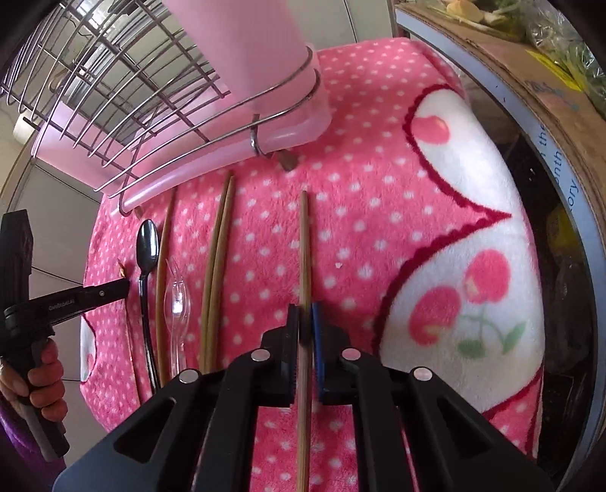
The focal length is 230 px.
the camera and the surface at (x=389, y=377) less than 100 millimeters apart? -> Yes
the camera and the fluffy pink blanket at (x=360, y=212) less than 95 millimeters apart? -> No
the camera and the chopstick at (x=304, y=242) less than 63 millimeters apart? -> No
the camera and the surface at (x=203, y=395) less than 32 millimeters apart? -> No
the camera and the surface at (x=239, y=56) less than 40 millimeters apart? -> No
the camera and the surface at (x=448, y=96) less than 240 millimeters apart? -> Yes
